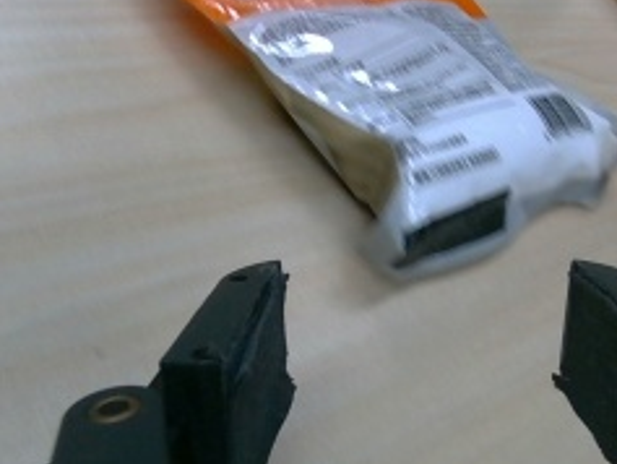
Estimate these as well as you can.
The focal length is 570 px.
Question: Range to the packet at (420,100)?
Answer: Roughly 18.0 centimeters.

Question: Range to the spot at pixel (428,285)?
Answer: Roughly 16.9 centimeters.

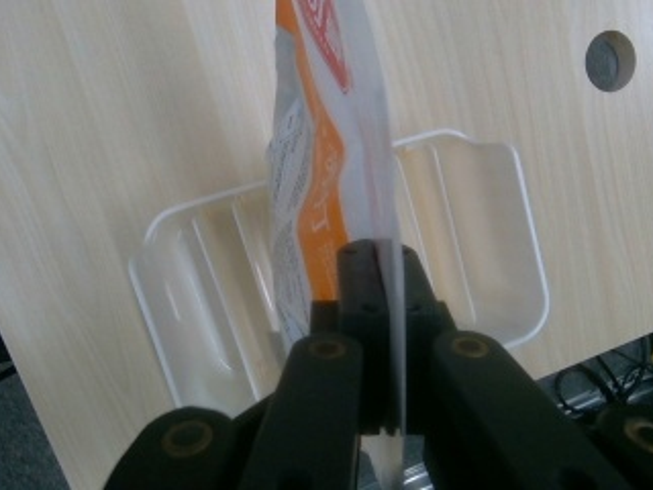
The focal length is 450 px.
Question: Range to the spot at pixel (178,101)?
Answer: Roughly 31.2 centimeters.

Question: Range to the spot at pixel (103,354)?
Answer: Roughly 32.4 centimeters.

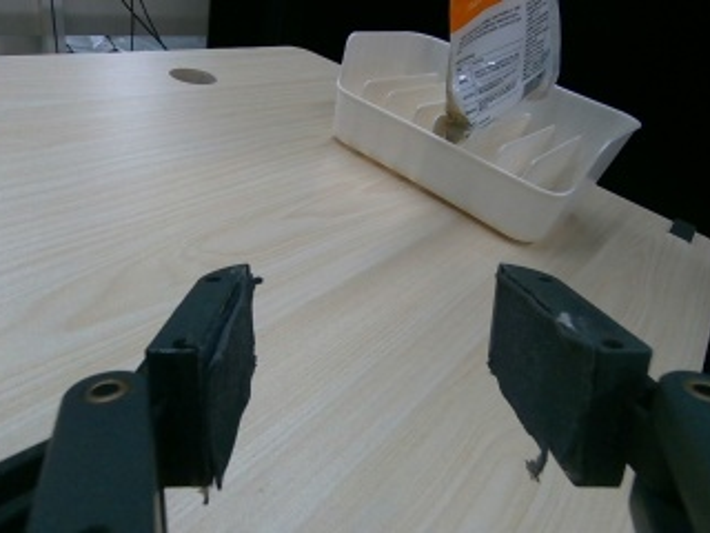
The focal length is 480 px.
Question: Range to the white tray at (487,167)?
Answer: Roughly 36.2 centimeters.

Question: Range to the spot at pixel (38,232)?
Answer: Roughly 25.8 centimeters.

